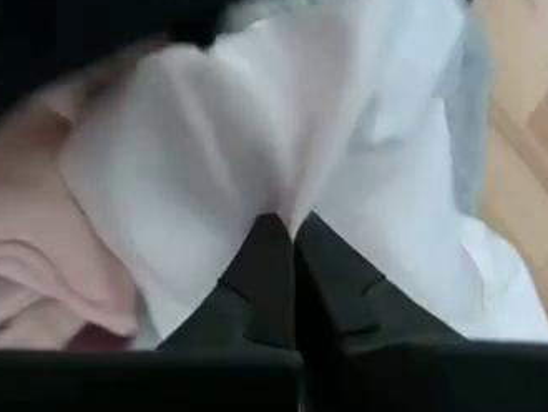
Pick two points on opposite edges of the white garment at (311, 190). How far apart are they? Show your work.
Real span ≈ 9.4 cm
Endpoints: (108, 245), (448, 154)
Span in pixels = √((448 − 108)² + (245 − 154)²) = 352 px
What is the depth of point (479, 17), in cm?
24.6
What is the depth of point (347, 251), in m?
0.085
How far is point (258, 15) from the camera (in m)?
0.123
